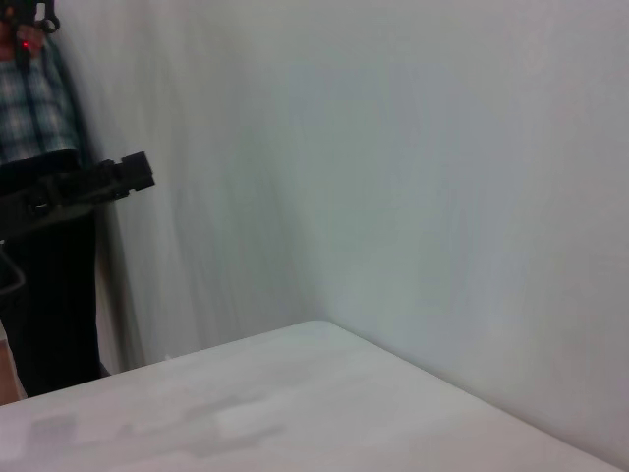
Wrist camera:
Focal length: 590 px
ok so the spot at (444, 369) and the spot at (510, 103), which one is further away from the camera in this shot
A) the spot at (510, 103)
B) the spot at (444, 369)
Answer:
B) the spot at (444, 369)
I'd like to know which is nearer the camera: the spot at (403, 334) or the spot at (219, 254).
A) the spot at (403, 334)
B) the spot at (219, 254)
Answer:
A) the spot at (403, 334)
Range to the spot at (390, 448)?
A) 53.8 cm
B) 86.5 cm
Answer:
A) 53.8 cm
Camera distance of the spot at (334, 149)?
A) 112.1 cm
B) 75.8 cm
Answer:
B) 75.8 cm
What's the camera depth reading for the spot at (416, 284)?
A) 67.1 cm
B) 33.5 cm
Answer:
A) 67.1 cm
